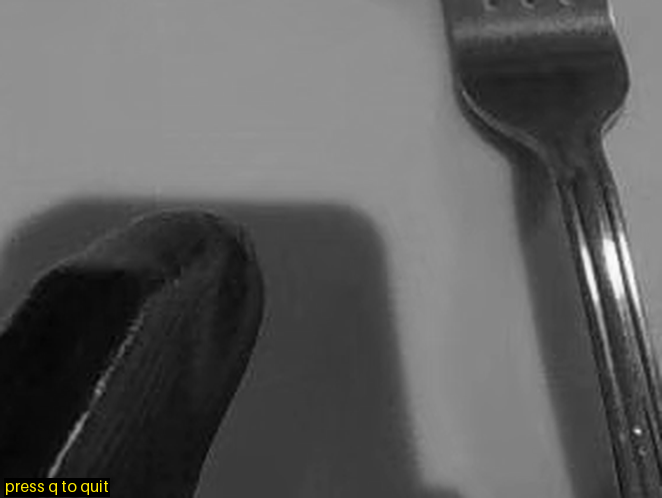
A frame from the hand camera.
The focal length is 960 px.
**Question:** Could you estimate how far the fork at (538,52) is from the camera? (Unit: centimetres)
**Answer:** 13.3 cm.

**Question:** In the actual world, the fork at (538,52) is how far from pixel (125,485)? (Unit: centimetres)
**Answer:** 8.7 cm.

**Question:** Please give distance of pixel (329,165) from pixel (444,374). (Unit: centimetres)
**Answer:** 3.5 cm.

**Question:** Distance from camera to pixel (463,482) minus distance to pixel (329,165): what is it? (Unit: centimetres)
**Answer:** -2.4 cm.

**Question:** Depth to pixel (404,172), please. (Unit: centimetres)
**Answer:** 13.3 cm.

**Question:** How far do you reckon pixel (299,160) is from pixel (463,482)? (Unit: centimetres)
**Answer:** 5.1 cm.

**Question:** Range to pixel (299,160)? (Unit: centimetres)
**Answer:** 13.7 cm.

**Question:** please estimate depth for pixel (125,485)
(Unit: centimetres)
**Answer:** 7.5 cm.

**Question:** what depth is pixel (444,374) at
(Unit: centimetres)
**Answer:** 11.8 cm.

